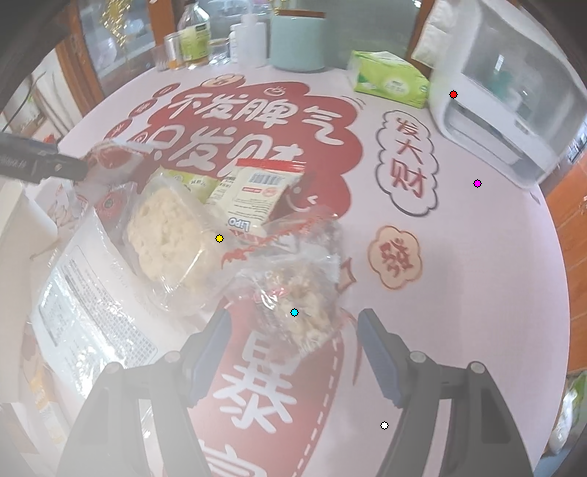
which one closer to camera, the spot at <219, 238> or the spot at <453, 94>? the spot at <219, 238>
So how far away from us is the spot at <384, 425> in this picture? 11.5 centimeters
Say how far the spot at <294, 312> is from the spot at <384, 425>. 11.2 centimeters
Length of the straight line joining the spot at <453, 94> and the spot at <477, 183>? 13.0 centimeters
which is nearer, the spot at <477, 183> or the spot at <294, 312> the spot at <294, 312>
